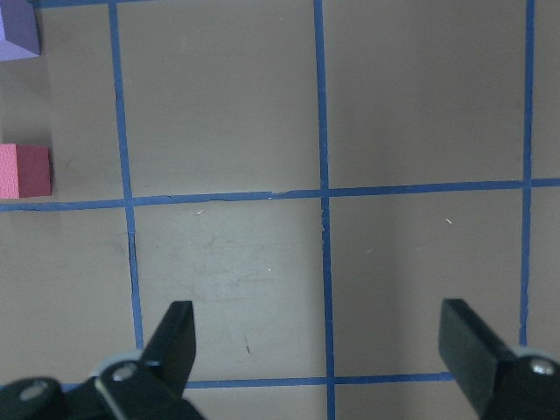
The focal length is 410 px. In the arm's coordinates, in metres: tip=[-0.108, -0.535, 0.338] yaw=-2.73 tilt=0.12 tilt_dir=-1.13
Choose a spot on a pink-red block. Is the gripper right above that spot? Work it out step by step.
Pink-red block: pixel (24, 171)
Where the gripper would land: (304, 217)
Offset right in the picture ≈ -0.313 m
Offset up in the picture ≈ 0.060 m
Picture right, in the arm's axes = (cos(yaw), sin(yaw)) = (cos(-2.73), sin(-2.73)) = (-0.916, -0.400)
Picture up, in the arm's axes = (-sin(yaw), cos(yaw)) = (0.400, -0.916)
Move = offset right × picture right + offset up × picture up = -0.313 × (-0.916, -0.400) + 0.060 × (0.400, -0.916) = (0.311, 0.070) m
New position = tip + move = (-0.108, -0.535) + (0.311, 0.070) = (0.203, -0.465) m
Length of the move = √(0.311² + 0.070²) = 0.319 m
Lined up (within 0.02 m)? 0.319 ≥ 0.02, so no
